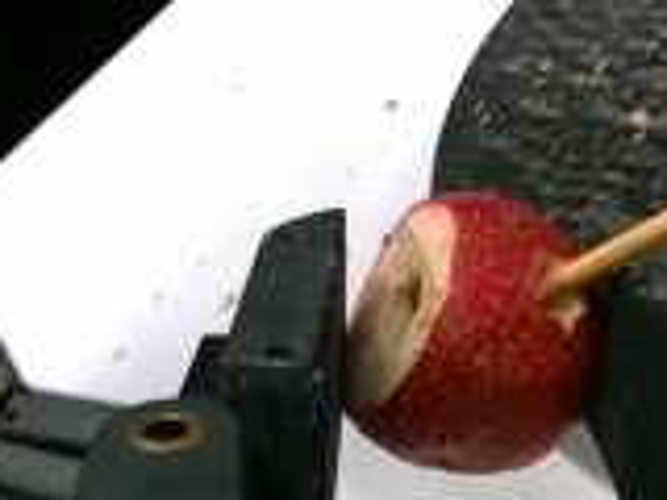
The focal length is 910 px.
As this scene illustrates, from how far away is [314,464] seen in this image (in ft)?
0.249

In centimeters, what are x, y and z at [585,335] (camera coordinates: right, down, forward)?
(2.7, 0.9, 9.4)

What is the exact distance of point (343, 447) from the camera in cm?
24.0

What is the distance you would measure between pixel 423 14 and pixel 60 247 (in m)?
0.200

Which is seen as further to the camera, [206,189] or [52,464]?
[206,189]

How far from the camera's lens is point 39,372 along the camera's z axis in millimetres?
366

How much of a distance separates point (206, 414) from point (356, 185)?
0.241m

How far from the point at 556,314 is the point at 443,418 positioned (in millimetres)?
16

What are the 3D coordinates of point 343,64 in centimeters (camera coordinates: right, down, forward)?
(0.5, -7.5, 36.7)

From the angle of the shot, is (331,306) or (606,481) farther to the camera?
(606,481)

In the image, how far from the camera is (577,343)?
0.093 meters

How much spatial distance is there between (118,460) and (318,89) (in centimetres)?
31.3

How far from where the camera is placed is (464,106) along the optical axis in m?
0.259

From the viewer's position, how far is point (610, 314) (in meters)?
0.092

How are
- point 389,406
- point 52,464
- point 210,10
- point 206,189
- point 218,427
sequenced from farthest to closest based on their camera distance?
point 210,10 > point 206,189 > point 52,464 > point 389,406 > point 218,427

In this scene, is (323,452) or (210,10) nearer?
(323,452)

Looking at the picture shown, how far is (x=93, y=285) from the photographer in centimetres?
38.4

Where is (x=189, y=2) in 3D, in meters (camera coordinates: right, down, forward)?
(-0.082, -0.144, 0.529)

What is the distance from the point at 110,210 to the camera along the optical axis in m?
0.421

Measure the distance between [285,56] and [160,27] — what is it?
154 millimetres

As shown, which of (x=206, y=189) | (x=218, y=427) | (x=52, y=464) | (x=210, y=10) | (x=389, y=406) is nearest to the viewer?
(x=218, y=427)

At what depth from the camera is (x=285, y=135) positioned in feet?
1.189

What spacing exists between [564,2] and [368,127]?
89 mm
